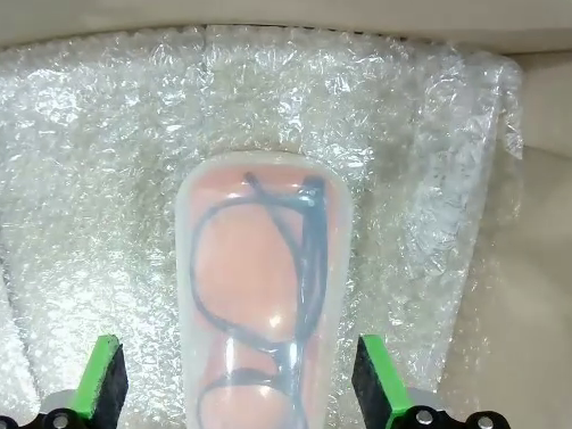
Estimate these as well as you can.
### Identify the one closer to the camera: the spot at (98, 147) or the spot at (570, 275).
It's the spot at (570, 275).

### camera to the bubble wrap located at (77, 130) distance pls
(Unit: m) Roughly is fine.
The camera is 0.14 metres from the bubble wrap located at (77, 130).

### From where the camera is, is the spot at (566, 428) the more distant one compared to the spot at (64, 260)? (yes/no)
No.

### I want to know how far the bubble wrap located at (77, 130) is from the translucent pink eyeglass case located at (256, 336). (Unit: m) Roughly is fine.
About 0.10 metres apart.

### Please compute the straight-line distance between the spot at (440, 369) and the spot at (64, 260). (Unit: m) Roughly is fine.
Around 0.17 metres, point to point.

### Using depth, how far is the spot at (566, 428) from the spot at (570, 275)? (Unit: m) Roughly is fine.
Best guess: 0.05 metres.

